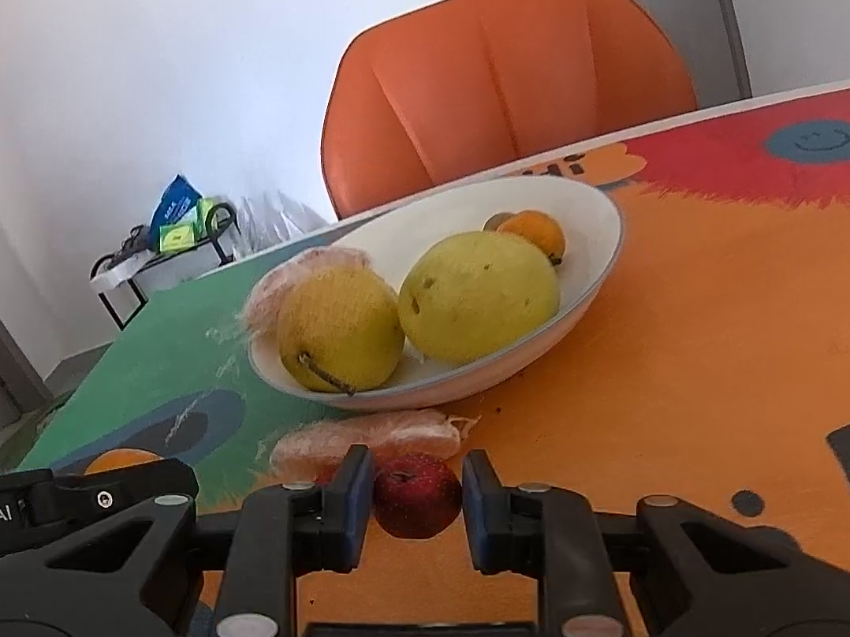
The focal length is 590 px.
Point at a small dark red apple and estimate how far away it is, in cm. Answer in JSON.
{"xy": [415, 488], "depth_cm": 11.7}
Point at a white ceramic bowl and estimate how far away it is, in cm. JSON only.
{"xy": [393, 239], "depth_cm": 38.0}
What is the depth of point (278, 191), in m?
2.020
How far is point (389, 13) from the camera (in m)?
1.669
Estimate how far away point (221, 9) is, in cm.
168.0
